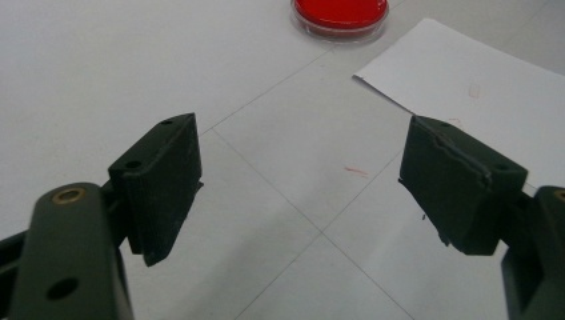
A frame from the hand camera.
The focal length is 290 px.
In the depth comparison of pixel <288, 231> and pixel <89, 74>, the closer one is pixel <288, 231>.
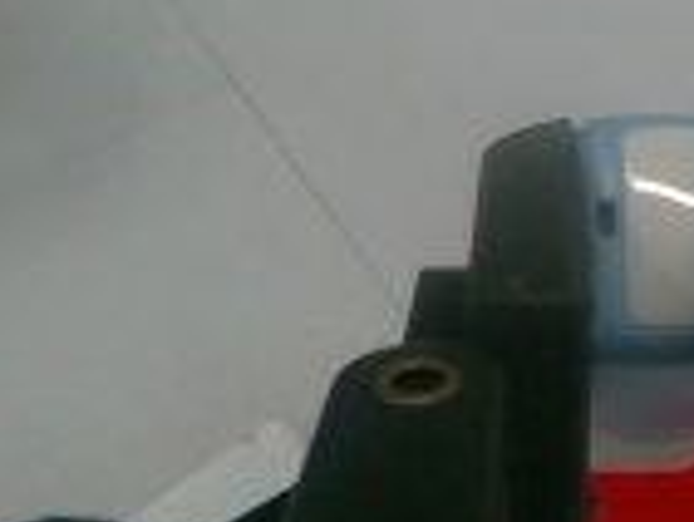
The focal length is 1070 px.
In the depth comparison of pixel <184, 115> and pixel <553, 396>, the closer one is pixel <553, 396>.
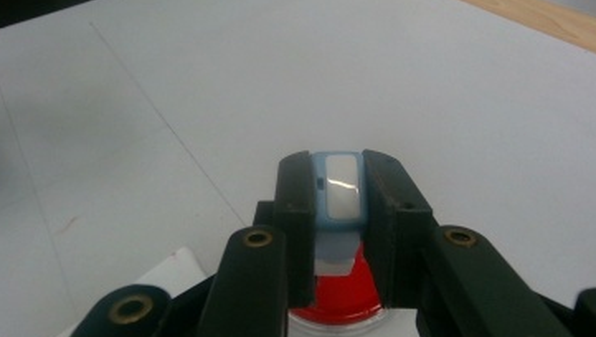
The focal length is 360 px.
In the depth comparison of pixel <258, 81> and pixel <398, 195>, the closer one is pixel <398, 195>.
